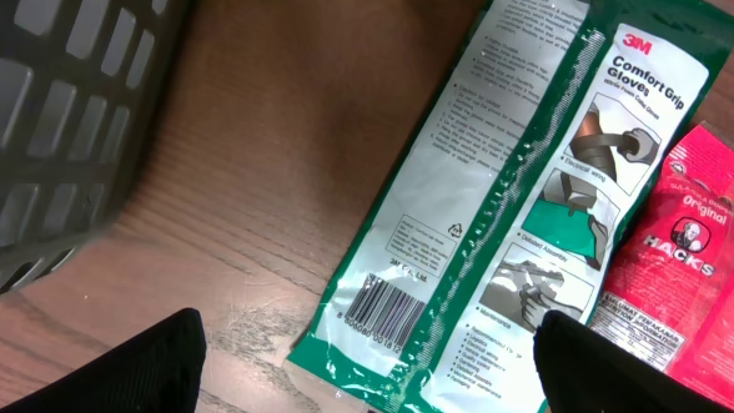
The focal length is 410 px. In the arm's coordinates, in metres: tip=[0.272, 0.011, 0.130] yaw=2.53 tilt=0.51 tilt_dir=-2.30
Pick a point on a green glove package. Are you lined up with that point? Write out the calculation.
Green glove package: pixel (596, 50)
Where the gripper would land: (346, 264)
Error right in the picture ≈ 0.136 m
Error up in the picture ≈ 0.119 m
Picture right, in the arm's axes = (cos(yaw), sin(yaw)) = (cos(2.53), sin(2.53)) = (-0.819, 0.574)
Picture up, in the arm's axes = (-sin(yaw), cos(yaw)) = (-0.574, -0.819)
Move = error right * picture right + error up * picture up = 0.136 * (-0.819, 0.574) + 0.119 * (-0.574, -0.819) = (-0.180, -0.019) m
New position = tip + move = (0.272, 0.011) + (-0.180, -0.019) = (0.092, -0.008) m
Length of the move = sqrt((-0.180)^2 + (-0.019)^2) = 0.181 m
Lined up (within 0.02 m)? 0.181 >= 0.02, so no
